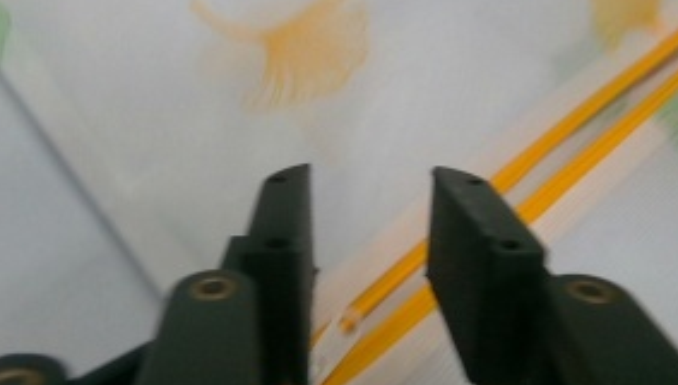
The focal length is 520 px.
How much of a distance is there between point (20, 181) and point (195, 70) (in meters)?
0.059

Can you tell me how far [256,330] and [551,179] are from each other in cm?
12.4

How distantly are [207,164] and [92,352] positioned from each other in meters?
0.058

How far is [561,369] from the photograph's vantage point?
0.208 feet

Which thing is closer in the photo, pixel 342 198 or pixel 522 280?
pixel 522 280

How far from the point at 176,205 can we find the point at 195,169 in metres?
0.012

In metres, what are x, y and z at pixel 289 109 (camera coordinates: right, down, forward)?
(-0.015, -0.025, 0.162)

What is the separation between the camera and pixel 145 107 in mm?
155

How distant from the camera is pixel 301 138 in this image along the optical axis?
6.20 inches

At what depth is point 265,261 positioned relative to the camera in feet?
0.270

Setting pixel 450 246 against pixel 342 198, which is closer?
pixel 450 246

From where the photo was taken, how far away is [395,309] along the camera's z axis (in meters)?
0.136

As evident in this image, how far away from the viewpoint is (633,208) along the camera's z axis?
16.2 centimetres

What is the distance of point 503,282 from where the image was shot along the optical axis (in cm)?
7.6

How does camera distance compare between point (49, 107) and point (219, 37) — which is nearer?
point (49, 107)

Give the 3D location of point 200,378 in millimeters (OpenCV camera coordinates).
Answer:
(-16, 22, 59)

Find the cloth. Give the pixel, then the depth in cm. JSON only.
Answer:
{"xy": [191, 80], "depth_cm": 16.1}

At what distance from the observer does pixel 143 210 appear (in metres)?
0.139
